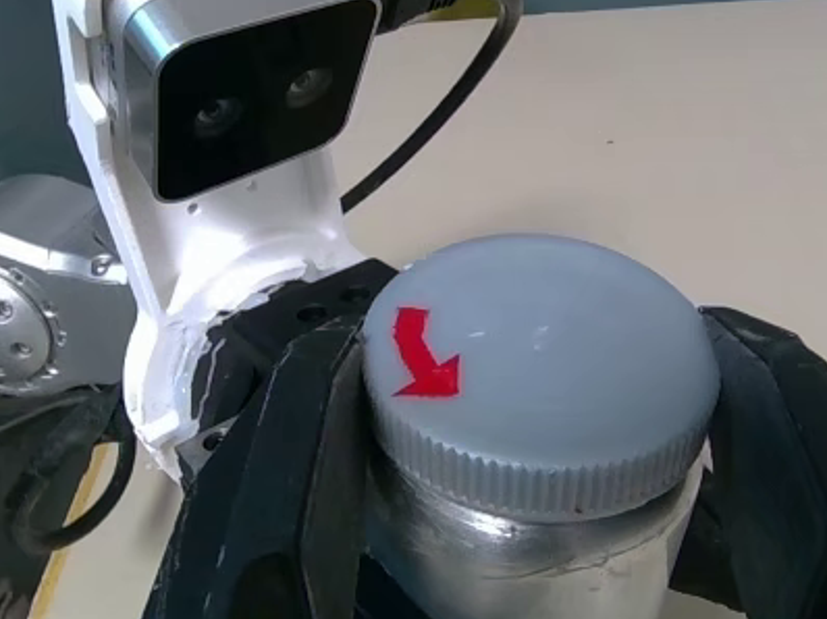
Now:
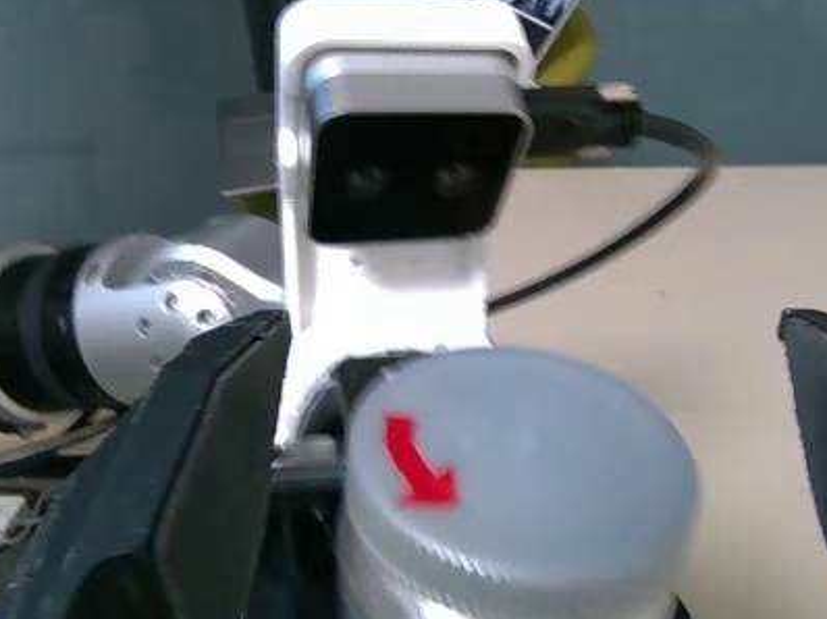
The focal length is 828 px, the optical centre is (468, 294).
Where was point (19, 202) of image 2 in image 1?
out of view
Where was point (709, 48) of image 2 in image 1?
out of view
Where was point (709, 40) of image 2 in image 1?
out of view
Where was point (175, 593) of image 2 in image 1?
on the gripper
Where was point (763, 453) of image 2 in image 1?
hidden
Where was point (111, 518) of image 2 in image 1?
on the gripper
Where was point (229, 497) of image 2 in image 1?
on the gripper
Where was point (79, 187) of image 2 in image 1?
out of view
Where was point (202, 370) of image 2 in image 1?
on the gripper
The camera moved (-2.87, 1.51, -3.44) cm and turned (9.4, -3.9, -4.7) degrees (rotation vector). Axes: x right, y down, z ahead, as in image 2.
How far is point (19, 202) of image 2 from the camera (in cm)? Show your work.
Same point in image 1: out of view, so can't triangulate
Depth by eye ≈ 126.8 cm
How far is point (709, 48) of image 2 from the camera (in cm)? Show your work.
Same point in image 1: out of view, so can't triangulate
Depth by eye ≈ 110.5 cm
